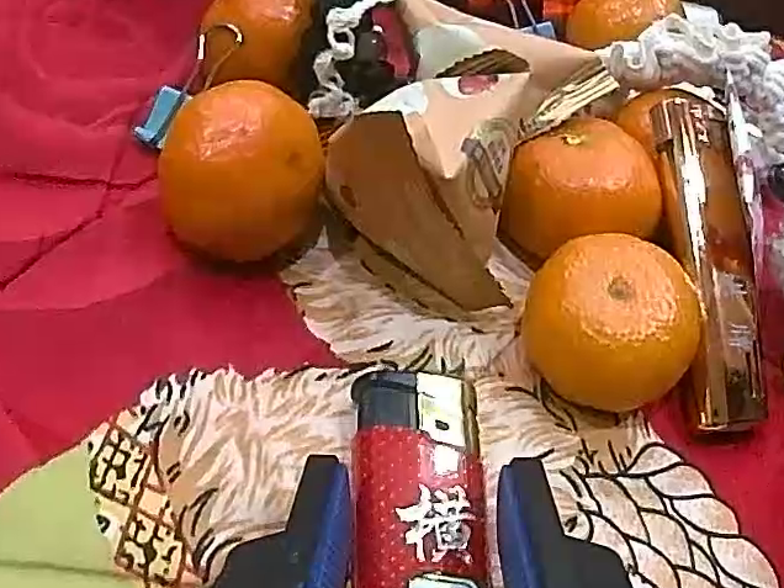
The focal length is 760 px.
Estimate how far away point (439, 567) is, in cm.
11.4
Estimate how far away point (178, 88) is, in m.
0.193
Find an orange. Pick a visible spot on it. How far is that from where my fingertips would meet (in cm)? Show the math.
Where the fingertips would meet: pixel (415, 481), depth ≈ 13.1 cm
Orange: pixel (614, 311), depth ≈ 14.6 cm
Ahead = object depth - fingertip depth = 14.6 - 13.1 = 1.5 cm
Right of the fingertips ≈ 3.9 cm
Down from the fingertips ≈ -2.9 cm
Straight-line distance = √(ahead² + right² + down²) = √(1.5² + 3.9² + (-2.9)²) = 5.1 cm
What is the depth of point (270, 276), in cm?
16.4
